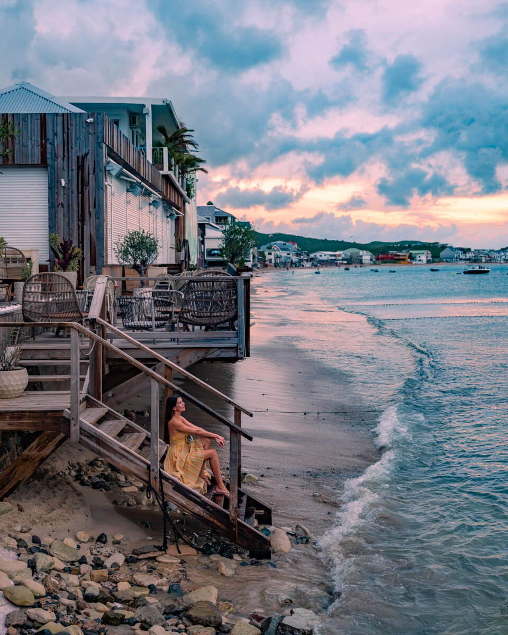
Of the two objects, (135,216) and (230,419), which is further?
(135,216)

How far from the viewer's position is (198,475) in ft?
21.6

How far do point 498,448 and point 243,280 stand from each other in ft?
19.7

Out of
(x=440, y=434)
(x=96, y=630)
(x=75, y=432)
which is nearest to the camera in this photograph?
(x=96, y=630)

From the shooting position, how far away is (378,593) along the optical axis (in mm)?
5930

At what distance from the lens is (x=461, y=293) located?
77.6 m

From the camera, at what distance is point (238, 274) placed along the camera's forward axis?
10.2 meters

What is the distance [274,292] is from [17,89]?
54.3 m

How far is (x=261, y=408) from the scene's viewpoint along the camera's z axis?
42.3 ft

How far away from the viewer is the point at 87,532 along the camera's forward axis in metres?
6.09

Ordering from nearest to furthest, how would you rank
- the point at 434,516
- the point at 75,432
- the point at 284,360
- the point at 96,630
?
the point at 96,630 → the point at 75,432 → the point at 434,516 → the point at 284,360

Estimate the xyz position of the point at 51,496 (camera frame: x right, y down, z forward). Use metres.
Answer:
(-2.14, 1.89, 6.45)

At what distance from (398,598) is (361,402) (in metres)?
8.70

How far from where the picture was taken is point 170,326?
34.1 feet

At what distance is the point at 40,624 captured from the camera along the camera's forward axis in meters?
4.34

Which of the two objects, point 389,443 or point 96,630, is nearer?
point 96,630

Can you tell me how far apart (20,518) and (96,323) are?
2100 mm

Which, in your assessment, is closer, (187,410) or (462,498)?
(462,498)

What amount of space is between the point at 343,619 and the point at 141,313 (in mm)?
5739

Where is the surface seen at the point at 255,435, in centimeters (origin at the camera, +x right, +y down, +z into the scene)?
(2, 210, 1088)

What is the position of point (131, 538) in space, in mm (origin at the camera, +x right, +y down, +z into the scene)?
(-1236, 2234, 6160)

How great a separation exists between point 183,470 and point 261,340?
1841cm

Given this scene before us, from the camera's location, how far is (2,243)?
445 inches
